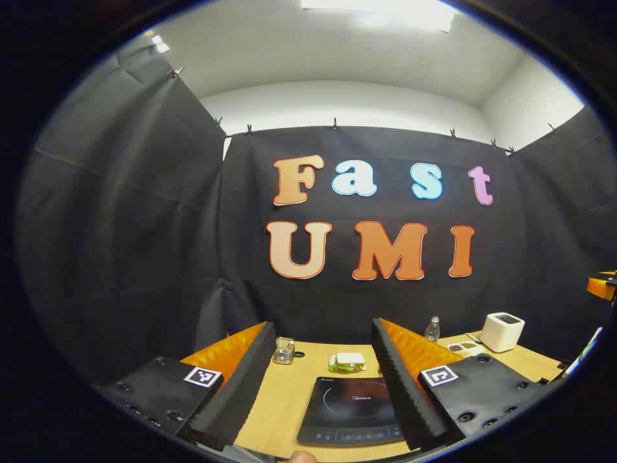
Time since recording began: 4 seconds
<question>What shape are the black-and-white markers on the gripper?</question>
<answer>Square</answer>
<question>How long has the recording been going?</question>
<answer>The recording has been going for 4 seconds.</answer>
<question>is the sandwich seen at (348, 363) closer than 40 inches to the camera</question>
<answer>yep</answer>
<question>Which one is farther, camera-wise: pixel (258, 290) or the spot seen at (432, 329)?</question>
<answer>pixel (258, 290)</answer>
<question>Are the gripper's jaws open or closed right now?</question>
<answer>The gripper is open, with a wide gap between its two jaws.</answer>
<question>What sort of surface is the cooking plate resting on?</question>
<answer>It is resting on a light wood-coloured tabletop.</answer>
